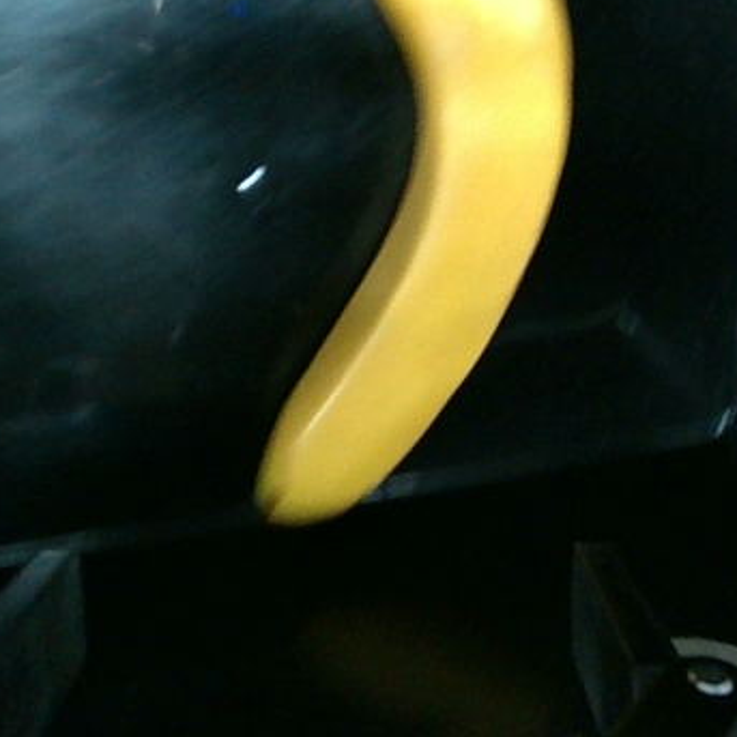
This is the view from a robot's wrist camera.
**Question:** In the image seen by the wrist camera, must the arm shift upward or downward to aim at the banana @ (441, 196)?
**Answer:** up

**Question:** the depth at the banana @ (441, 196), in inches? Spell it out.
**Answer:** eight inches

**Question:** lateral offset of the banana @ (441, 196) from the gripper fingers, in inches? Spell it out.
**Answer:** right by one inch

